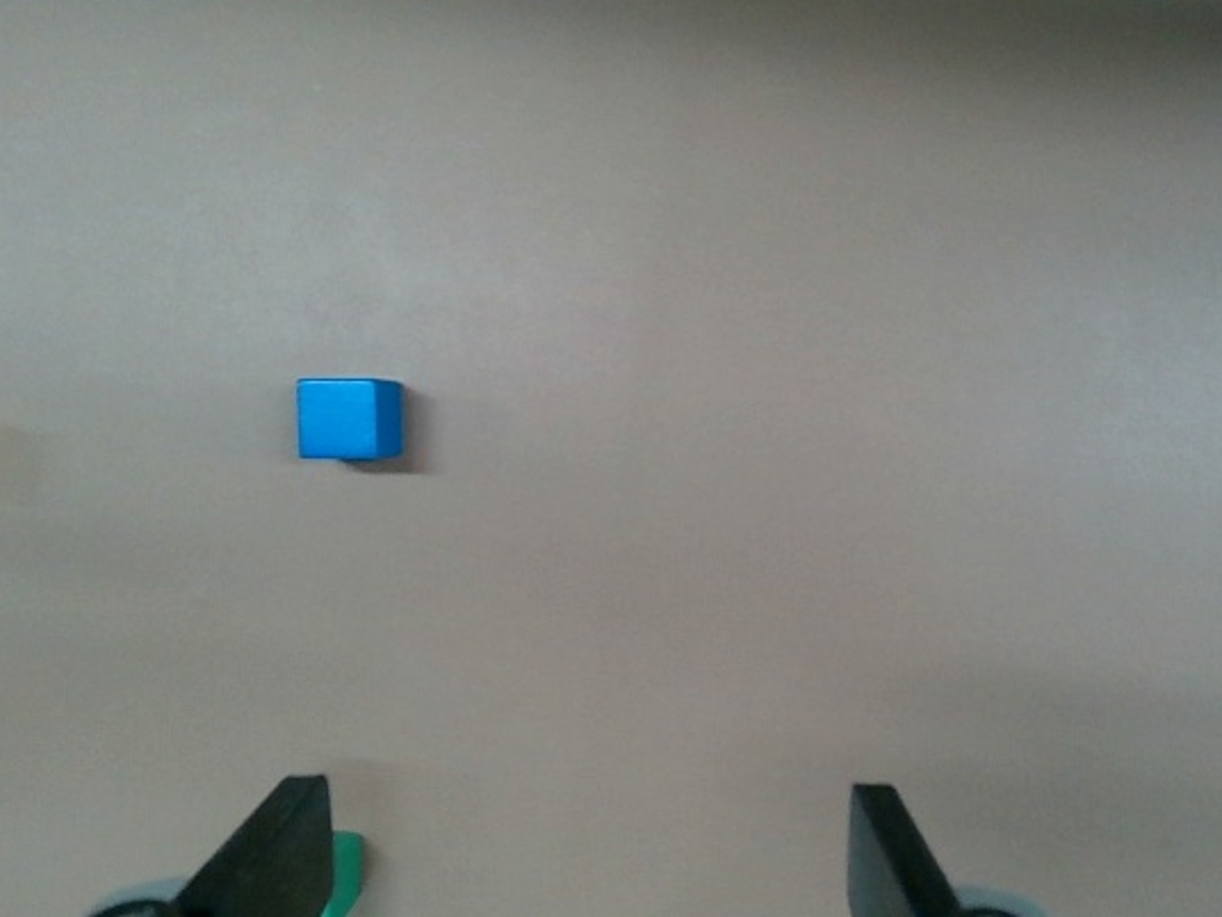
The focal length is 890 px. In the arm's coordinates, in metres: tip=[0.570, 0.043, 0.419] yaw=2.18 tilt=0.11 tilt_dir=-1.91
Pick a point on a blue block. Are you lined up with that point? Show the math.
Blue block: at (349, 420)
Spot straight below the gripper: (676, 553)
Gap right in the picture ≈ -0.200 m
Gap up in the picture ≈ 0.089 m
Picture right, in the arm's axes = (cos(yaw), sin(yaw)) = (cos(2.18), sin(2.18)) = (-0.572, 0.820)
Picture up, in the arm's axes = (-sin(yaw), cos(yaw)) = (-0.820, -0.572)
Move = gap right × picture right + gap up × picture up = -0.200 × (-0.572, 0.820) + 0.089 × (-0.820, -0.572) = (0.041, -0.215) m
Target = tip + move = (0.570, 0.043) + (0.041, -0.215) = (0.611, -0.172) m
Length of the move = √(0.041² + (-0.215)²) = 0.219 m
Lined up (within 0.02 m)? 0.219 ≥ 0.02, so no
